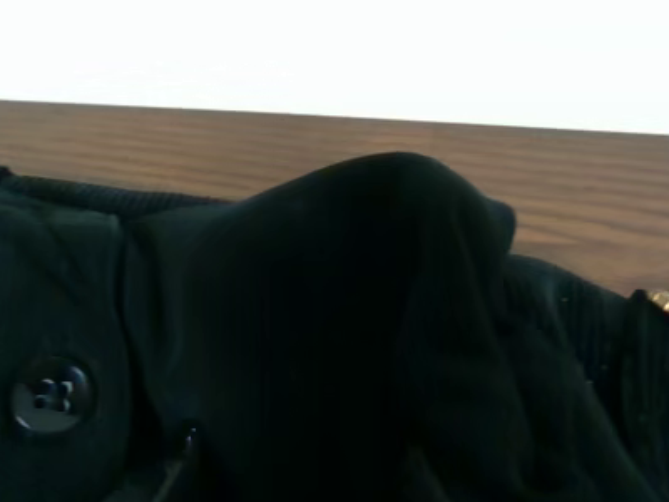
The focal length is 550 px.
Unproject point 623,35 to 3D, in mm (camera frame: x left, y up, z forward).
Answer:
(-108, 81, 211)

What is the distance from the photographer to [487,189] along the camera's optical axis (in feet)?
0.75

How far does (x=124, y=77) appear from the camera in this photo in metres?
0.24

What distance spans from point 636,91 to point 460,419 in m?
0.20

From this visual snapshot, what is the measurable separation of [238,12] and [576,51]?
0.13 m

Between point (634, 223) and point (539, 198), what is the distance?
36mm

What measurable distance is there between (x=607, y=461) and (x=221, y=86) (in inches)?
8.17

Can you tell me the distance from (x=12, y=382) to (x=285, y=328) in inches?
2.24

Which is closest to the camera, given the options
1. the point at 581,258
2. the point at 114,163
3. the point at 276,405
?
the point at 276,405

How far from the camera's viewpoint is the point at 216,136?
24.2 cm

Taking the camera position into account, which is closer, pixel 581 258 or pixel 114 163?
pixel 581 258

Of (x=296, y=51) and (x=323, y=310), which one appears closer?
(x=323, y=310)

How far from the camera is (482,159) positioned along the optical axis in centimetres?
23.8

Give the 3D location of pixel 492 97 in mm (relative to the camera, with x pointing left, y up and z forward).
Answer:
(-66, 65, 236)

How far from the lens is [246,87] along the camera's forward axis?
0.24 metres

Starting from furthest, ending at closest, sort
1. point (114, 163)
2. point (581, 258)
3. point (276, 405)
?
1. point (114, 163)
2. point (581, 258)
3. point (276, 405)

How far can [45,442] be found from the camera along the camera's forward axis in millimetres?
100

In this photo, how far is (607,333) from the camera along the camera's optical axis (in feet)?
0.41

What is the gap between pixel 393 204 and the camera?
104 millimetres

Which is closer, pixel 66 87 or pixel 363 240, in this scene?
pixel 363 240

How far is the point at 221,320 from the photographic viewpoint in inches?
4.02

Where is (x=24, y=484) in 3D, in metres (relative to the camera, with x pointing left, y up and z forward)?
(0.058, -0.043, 0.096)

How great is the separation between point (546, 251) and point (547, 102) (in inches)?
2.74
